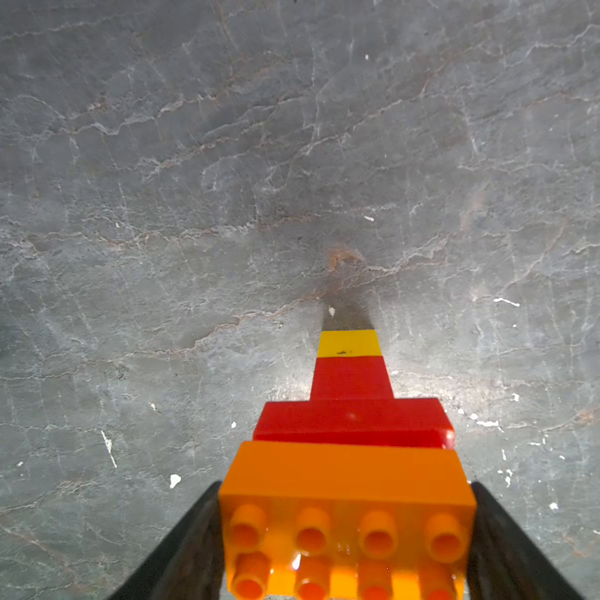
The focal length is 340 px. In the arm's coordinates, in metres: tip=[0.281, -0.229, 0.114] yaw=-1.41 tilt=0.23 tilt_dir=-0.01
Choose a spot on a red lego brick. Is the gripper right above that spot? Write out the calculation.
Red lego brick: at (395, 421)
Where the gripper would land: (346, 494)
Offset right in the image ≈ 0.017 m
Offset up in the image ≈ 0.009 m
Image right, in the arm's axes = (cos(yaw), sin(yaw)) = (cos(-1.41), sin(-1.41)) = (0.160, -0.987)
Image up, in the arm's axes = (-sin(yaw), cos(yaw)) = (0.987, 0.160)
Move = offset right * image right + offset up * image up = 0.017 * (0.160, -0.987) + 0.009 * (0.987, 0.160) = (0.012, -0.015) m
Target = tip + move = (0.281, -0.229) + (0.012, -0.015) = (0.293, -0.244) m
Length of the move = sqrt(0.012^2 + (-0.015)^2) = 0.019 m
Lined up (within 0.02 m)? 0.019 < 0.02, so yes
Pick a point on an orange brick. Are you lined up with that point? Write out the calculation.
Orange brick: at (371, 511)
Where the gripper would land: (346, 494)
Offset right in the image ≈ 0.005 m
Offset up in the image ≈ 0.007 m (as if seen from straight overhead; perspective puts the point's pixel below the landing spot)
Image right, in the arm's axes = (cos(yaw), sin(yaw)) = (cos(-1.41), sin(-1.41)) = (0.160, -0.987)
Image up, in the arm's axes = (-sin(yaw), cos(yaw)) = (0.987, 0.160)
Move = offset right * image right + offset up * image up = 0.005 * (0.160, -0.987) + 0.007 * (0.987, 0.160) = (0.008, -0.004) m
Target = tip + move = (0.281, -0.229) + (0.008, -0.004) = (0.289, -0.233) m
Length of the move = sqrt(0.008^2 + (-0.004)^2) = 0.009 m
Lined up (within 0.02 m)? 0.009 < 0.02, so yes
